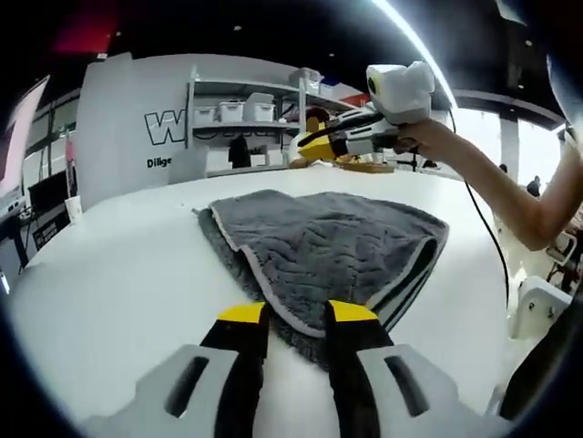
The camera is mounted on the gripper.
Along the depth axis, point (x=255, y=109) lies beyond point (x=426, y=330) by 1.91 m.
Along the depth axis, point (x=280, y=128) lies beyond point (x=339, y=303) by 2.54 m.
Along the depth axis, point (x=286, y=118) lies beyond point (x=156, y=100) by 1.22 m.
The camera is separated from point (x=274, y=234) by 0.19 m.
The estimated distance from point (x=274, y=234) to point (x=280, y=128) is 2.82 m.
